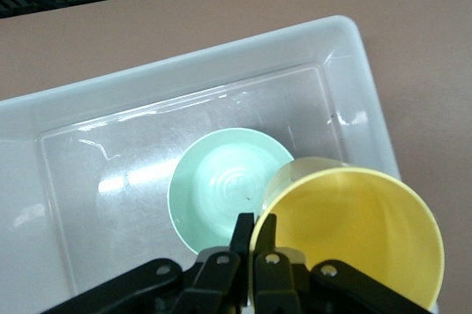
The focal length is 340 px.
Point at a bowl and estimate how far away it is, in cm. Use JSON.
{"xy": [218, 185], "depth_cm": 34.2}
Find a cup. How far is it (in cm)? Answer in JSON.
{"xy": [354, 233], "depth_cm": 19.7}
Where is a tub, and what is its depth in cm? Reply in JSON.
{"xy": [363, 78], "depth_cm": 25.9}
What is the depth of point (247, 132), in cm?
31.7
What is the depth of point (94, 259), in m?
0.331
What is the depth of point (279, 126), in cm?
35.0
